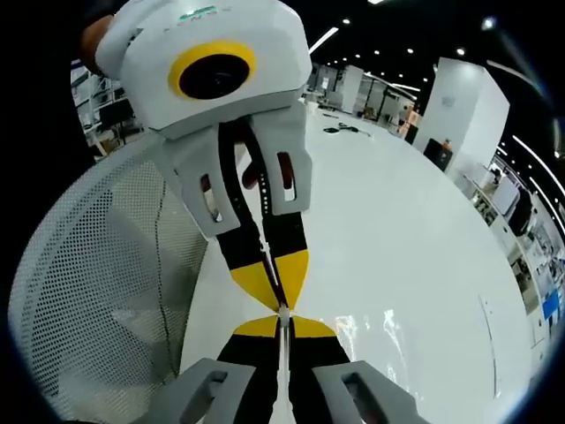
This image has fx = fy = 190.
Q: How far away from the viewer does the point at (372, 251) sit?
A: roughly 0.279 m
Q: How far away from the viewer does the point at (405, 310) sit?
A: roughly 0.206 m
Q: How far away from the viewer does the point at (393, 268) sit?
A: roughly 0.258 m
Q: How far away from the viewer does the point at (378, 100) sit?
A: roughly 4.134 m
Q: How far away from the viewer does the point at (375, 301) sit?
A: roughly 0.215 m
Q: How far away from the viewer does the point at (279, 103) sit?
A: roughly 0.073 m
